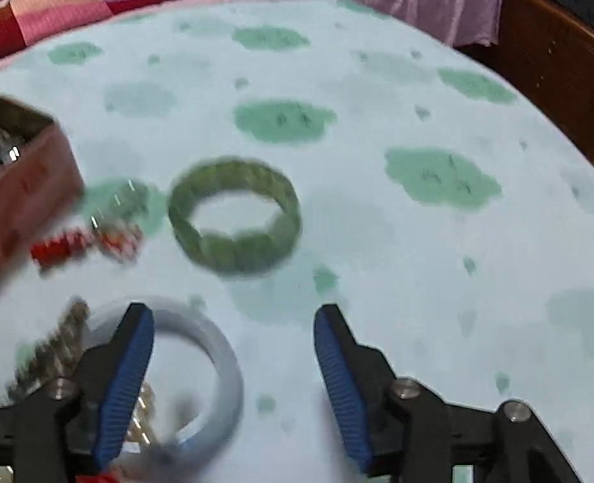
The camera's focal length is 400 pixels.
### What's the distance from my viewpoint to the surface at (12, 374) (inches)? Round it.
Roughly 5 inches.

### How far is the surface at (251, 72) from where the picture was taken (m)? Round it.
Roughly 0.28 metres.

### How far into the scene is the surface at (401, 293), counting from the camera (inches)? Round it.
Roughly 7 inches.

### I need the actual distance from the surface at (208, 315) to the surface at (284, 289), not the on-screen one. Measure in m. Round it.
Roughly 0.04 metres.

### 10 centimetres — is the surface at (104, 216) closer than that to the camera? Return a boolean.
False

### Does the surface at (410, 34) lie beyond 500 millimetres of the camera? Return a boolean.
False

